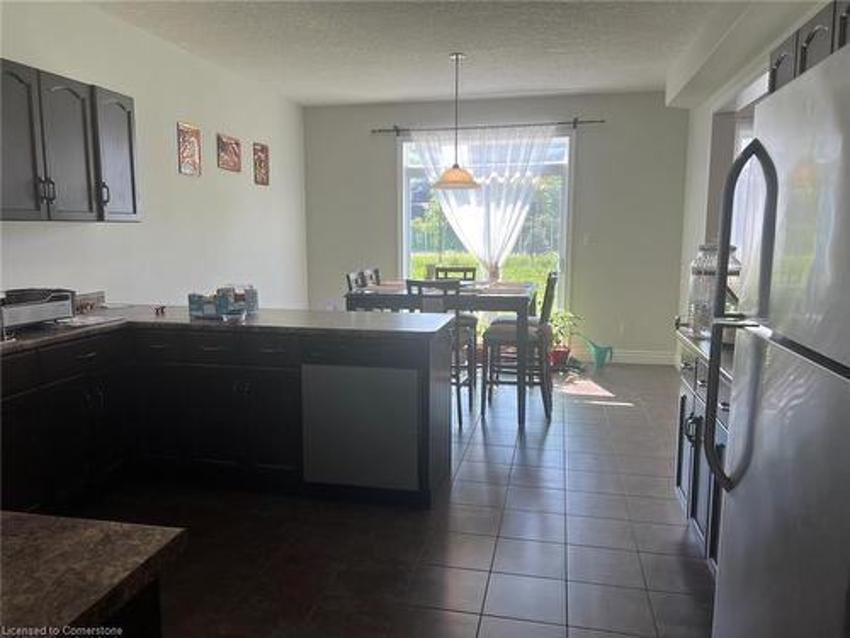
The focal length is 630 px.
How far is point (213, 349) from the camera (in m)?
3.010
